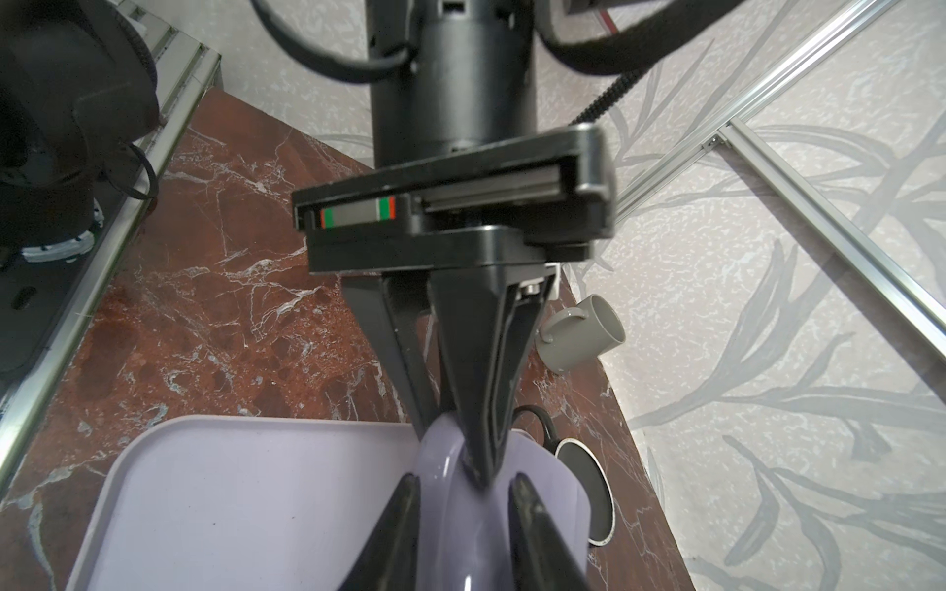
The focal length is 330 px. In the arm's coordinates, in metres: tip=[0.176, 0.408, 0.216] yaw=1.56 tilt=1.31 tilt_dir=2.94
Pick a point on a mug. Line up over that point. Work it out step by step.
Mug: pixel (460, 531)
Where the gripper would land: (438, 496)
Gap right in the image ≈ 0.012 m
Gap up in the image ≈ -0.006 m
Image right, in the arm's axes = (cos(yaw), sin(yaw)) = (cos(1.56), sin(1.56)) = (0.011, 1.000)
Image up, in the arm's axes = (-sin(yaw), cos(yaw)) = (-1.000, 0.011)
Move = gap right × image right + gap up × image up = 0.012 × (0.011, 1.000) + (-0.006) × (-1.000, 0.011) = (0.006, 0.012) m
Target = tip + move = (0.176, 0.408) + (0.006, 0.012) = (0.182, 0.420) m
Length of the move = √(0.006² + 0.012²) = 0.013 m
Lined up before moving (within 0.02 m)? 0.013 < 0.02, so yes
